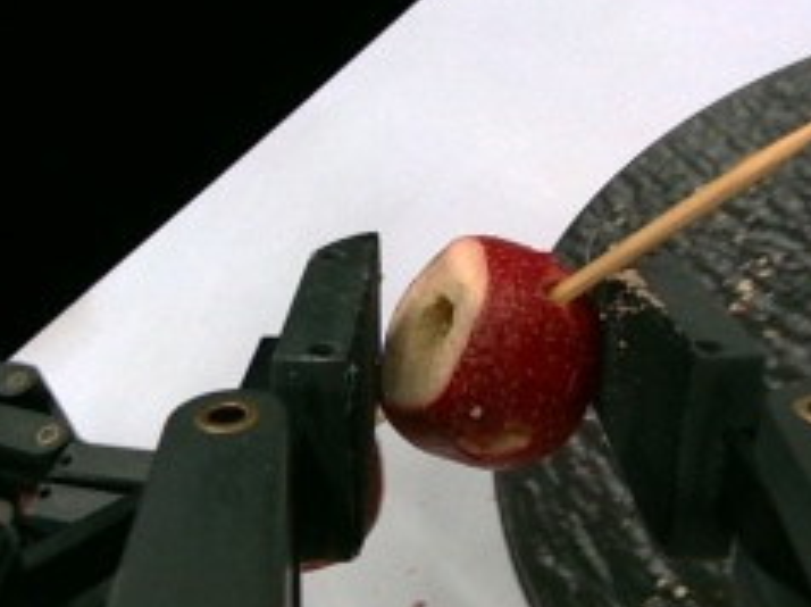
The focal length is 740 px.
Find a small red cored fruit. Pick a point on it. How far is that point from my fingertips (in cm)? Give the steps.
Where the fingertips would meet: pixel (493, 298), depth ≈ 11.2 cm
Small red cored fruit: pixel (488, 363), depth ≈ 8.6 cm
Forward = object depth − fingertip depth = 8.6 − 11.2 = -2.6 cm
Right of the fingertips ≈ -0.3 cm
Down from the fingertips ≈ 0.6 cm
Straight-line distance = √(forward² + right² + down²) = √((-2.6)² + (-0.3)² + 0.6²) = 2.7 cm
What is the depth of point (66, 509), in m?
0.162
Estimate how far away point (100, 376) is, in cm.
39.1
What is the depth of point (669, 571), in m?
0.155
